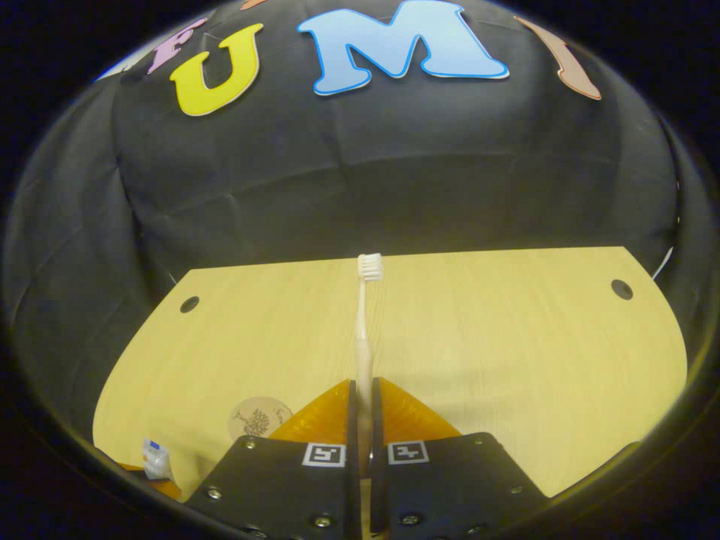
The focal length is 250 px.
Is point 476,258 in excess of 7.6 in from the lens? yes
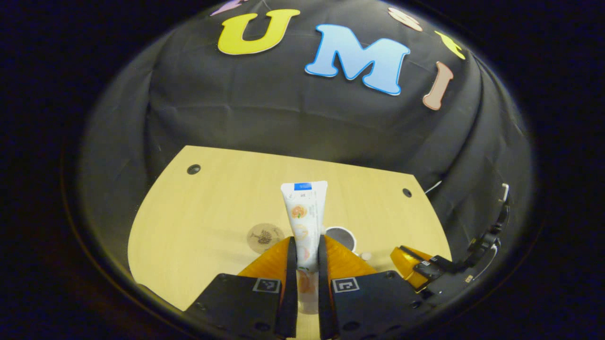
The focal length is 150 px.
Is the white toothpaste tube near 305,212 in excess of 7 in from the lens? no
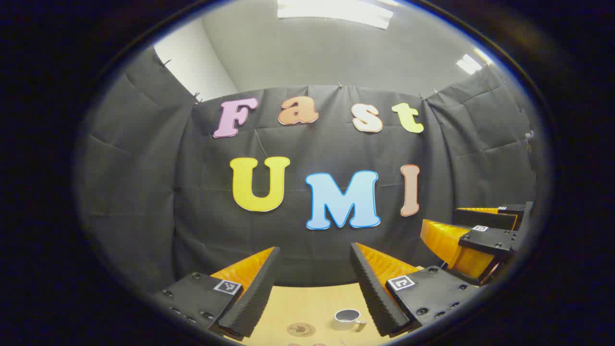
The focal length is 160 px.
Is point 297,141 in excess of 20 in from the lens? yes
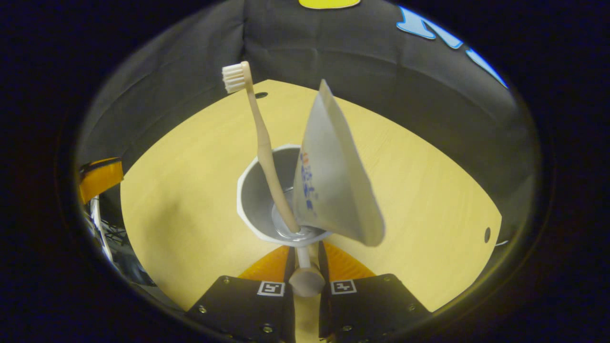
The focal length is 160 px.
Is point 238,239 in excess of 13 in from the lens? no
